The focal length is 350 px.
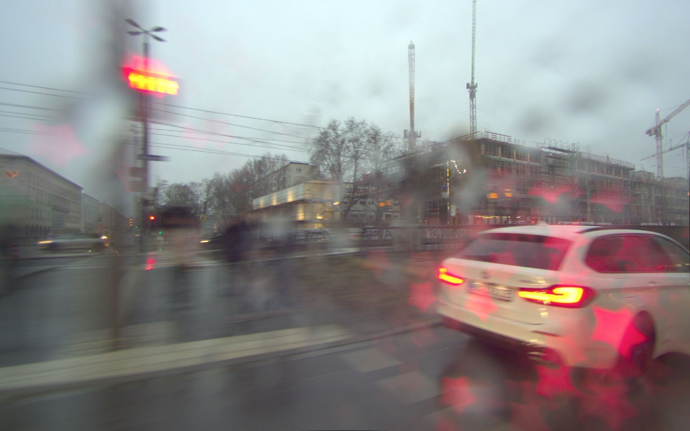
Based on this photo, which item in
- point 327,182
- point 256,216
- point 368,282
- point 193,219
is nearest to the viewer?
point 256,216

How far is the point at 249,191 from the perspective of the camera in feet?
18.2

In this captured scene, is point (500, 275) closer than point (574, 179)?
Yes

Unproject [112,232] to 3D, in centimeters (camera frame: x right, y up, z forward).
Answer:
(-2813, -171, 4233)

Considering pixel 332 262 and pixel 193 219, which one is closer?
pixel 193 219

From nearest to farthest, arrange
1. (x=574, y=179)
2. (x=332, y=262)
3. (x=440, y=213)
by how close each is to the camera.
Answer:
(x=332, y=262)
(x=574, y=179)
(x=440, y=213)

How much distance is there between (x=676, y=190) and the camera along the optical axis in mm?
34694

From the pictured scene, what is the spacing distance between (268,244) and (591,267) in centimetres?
432

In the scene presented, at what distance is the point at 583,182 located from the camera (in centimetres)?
2348

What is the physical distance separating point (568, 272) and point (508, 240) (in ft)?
1.77

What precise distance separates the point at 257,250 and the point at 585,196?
24.8 m

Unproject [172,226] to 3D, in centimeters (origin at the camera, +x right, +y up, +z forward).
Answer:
(-306, -14, 618)

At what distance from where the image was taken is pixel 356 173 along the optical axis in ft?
211

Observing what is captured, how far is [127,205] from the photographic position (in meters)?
72.8

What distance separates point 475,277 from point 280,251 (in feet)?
12.0

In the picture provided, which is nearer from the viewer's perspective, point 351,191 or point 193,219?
point 193,219

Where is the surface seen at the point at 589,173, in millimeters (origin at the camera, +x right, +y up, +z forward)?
(15781, 2813, 23038)

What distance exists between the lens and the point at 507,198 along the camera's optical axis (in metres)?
21.1

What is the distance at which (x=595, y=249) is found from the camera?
3230 mm

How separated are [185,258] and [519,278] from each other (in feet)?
17.5

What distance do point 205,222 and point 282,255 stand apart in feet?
5.55

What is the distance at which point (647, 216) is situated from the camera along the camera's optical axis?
2867 centimetres

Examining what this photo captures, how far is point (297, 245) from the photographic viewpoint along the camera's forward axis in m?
5.89
